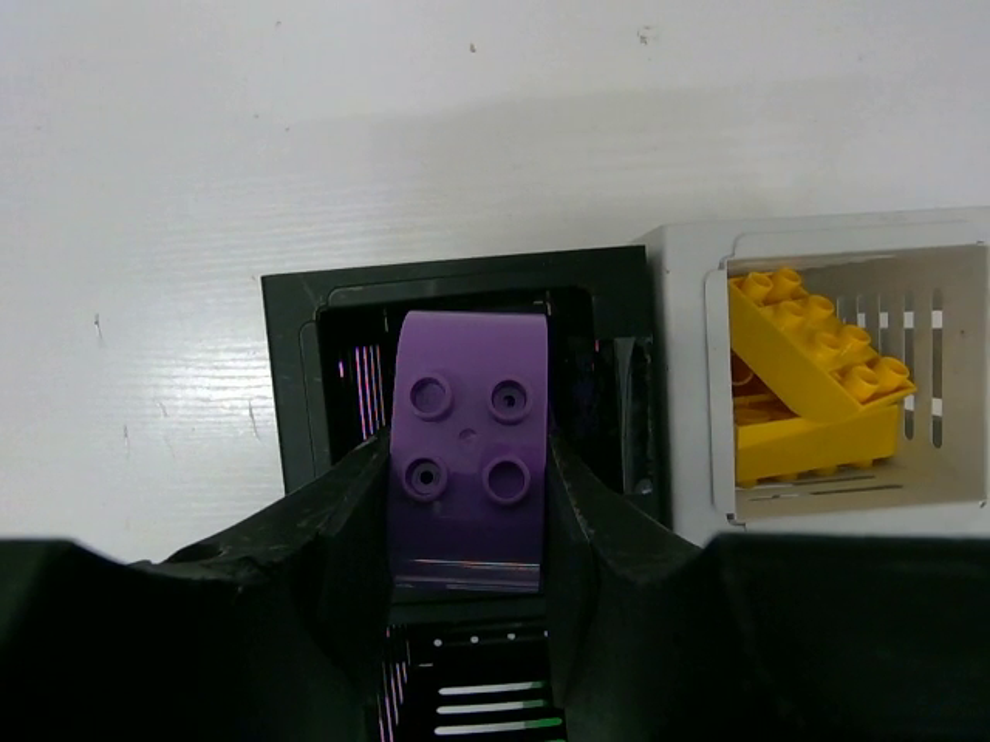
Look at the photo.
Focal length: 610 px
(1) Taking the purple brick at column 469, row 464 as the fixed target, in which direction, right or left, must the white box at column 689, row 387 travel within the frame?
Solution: left
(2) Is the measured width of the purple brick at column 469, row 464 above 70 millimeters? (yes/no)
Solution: no
